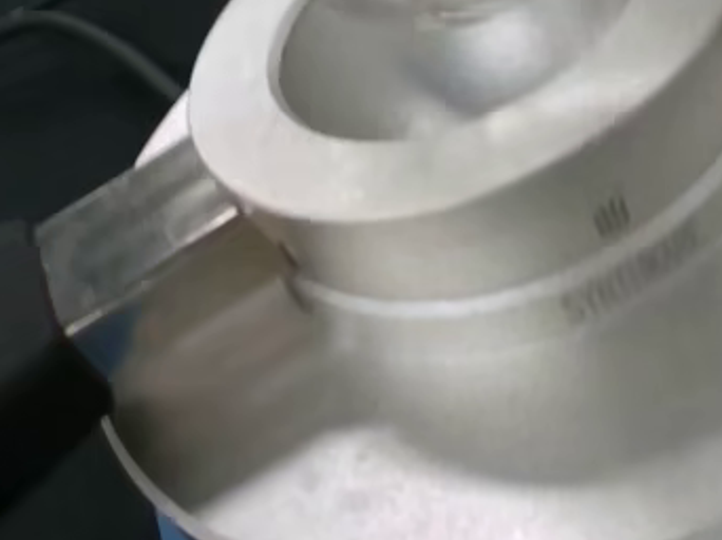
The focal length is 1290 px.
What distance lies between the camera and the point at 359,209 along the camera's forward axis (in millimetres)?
152

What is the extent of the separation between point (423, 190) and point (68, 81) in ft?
1.004

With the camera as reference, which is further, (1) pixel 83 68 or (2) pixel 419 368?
(1) pixel 83 68

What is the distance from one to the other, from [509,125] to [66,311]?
0.206 feet

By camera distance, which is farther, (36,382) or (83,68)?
(83,68)

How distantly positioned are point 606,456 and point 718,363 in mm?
17

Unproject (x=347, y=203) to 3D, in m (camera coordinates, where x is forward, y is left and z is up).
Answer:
(0.153, 0.002, 0.008)

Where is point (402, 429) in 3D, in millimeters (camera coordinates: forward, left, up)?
(163, -5, -20)

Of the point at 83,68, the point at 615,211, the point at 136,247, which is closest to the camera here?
the point at 615,211

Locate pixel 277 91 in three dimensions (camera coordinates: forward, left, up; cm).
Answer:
(17.4, 1.1, 2.4)

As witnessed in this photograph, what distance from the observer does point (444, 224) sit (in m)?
0.150

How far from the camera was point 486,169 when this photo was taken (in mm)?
148

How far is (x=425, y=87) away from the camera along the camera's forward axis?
0.180 metres

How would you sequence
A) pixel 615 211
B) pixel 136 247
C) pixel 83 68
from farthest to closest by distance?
1. pixel 83 68
2. pixel 136 247
3. pixel 615 211

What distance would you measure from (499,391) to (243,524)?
0.118 feet

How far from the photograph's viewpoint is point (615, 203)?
15.2cm

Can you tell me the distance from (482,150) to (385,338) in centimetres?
3.1

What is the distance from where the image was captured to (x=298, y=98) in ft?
0.582

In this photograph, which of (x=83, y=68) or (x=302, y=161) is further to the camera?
(x=83, y=68)

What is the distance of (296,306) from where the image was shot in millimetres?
179

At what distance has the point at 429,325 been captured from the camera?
16.3cm

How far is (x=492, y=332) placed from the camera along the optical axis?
0.526ft
